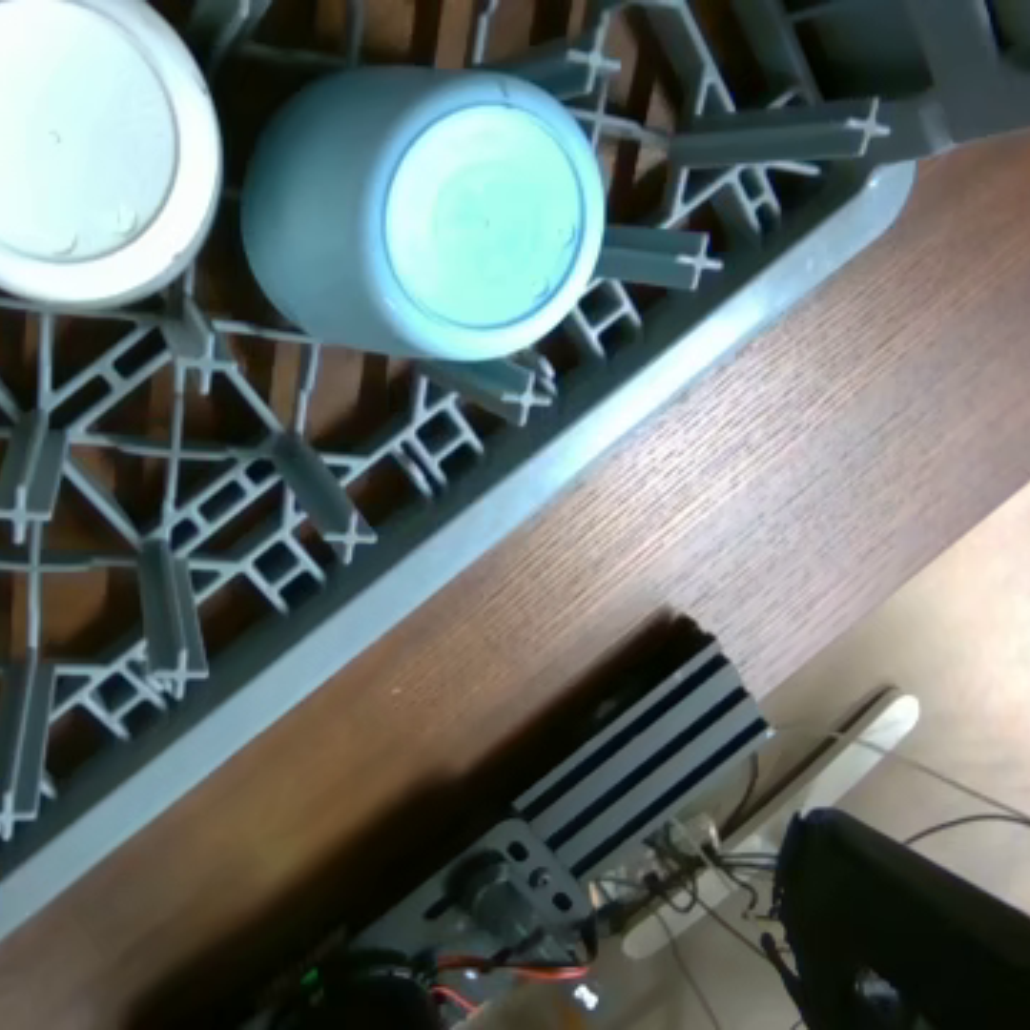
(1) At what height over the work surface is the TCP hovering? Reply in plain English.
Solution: The tool tip's height over the work surface is 21.9 centimetres.
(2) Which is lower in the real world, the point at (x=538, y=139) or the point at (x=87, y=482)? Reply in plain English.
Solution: The one that's lower is the point at (x=87, y=482).
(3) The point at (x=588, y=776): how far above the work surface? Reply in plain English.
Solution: The point at (x=588, y=776) is 2.1 centimetres above the work surface.
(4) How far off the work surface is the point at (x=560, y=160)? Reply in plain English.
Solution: Measured up from the work surface, the point at (x=560, y=160) is at 10.9 centimetres.
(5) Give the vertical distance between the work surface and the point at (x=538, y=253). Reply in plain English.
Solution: Measured up from the work surface, the point at (x=538, y=253) is at 10.8 centimetres.
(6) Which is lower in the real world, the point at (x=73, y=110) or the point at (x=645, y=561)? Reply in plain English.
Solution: The one that's lower is the point at (x=645, y=561).
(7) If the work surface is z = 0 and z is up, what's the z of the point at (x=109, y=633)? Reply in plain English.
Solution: Relative to the work surface, the height of the point at (x=109, y=633) is 0.0 centimetres.
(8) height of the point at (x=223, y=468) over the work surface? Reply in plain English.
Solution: The point at (x=223, y=468) is 1.7 centimetres above the work surface.
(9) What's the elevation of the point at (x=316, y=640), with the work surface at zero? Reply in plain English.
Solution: The point at (x=316, y=640) is 3.2 centimetres above the work surface.
